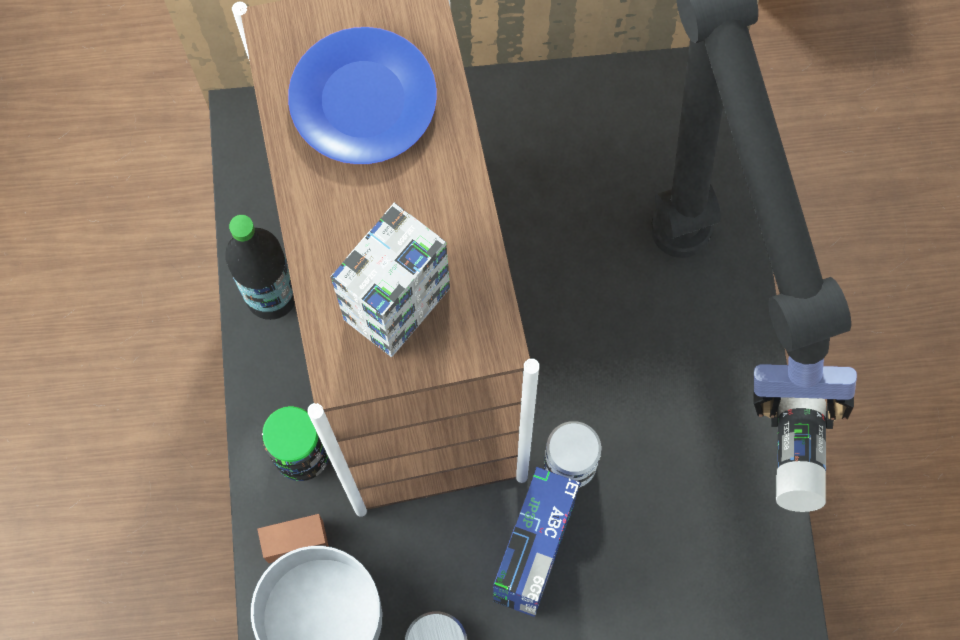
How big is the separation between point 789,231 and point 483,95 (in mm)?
751

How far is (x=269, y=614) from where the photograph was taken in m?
2.30

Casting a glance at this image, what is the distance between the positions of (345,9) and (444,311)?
1.209ft

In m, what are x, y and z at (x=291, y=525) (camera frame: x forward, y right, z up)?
(2.280, -0.256, -0.280)

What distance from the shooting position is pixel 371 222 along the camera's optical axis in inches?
70.77

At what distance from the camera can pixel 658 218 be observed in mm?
2419

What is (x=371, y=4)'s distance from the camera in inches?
73.57

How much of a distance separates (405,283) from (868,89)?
1.91 meters

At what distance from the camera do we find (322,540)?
227.4 centimetres

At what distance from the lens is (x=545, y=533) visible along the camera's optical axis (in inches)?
84.29

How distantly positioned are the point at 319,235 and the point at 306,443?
502mm

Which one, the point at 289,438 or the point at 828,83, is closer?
the point at 289,438

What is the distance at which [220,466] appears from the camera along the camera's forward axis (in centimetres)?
308.5

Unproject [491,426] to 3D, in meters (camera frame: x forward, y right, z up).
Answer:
(2.047, 0.014, -0.130)

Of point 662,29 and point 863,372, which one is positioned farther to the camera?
point 863,372

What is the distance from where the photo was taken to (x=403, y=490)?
233.4 cm

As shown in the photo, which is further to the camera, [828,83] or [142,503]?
[828,83]
